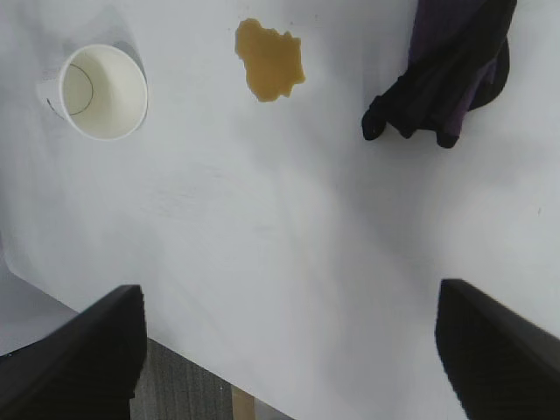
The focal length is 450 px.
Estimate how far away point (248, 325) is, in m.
0.40
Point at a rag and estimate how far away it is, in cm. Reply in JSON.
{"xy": [445, 74], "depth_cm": 23.9}
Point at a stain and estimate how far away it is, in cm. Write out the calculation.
Location: (270, 59)
Edge pixels: (265, 28), (274, 101)
Size in the image = sqrt((274 - 265)^2 + (101 - 28)^2) = 74 px
Physical size ≈ 5.4 cm
Depth = focal length * physical size / size in the image = 450 * 5.4 / 74 = 32.8 cm
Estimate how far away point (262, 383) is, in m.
0.40
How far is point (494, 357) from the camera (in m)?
0.09
